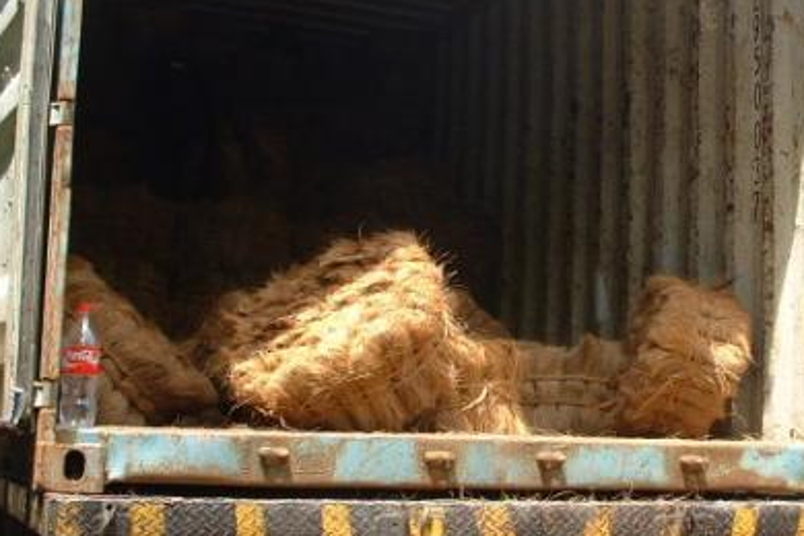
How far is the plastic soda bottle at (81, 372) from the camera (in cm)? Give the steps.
Opposite edges: (83, 302), (76, 428)
True span ≈ 29.1 cm
Apparent span = √((83 − 76)² + (428 − 302)²) = 126 px
Focal length ≈ 1370 px
Distance = focal length × true span ÷ apparent span = 1370 × 29.1 ÷ 126 = 316.4 cm
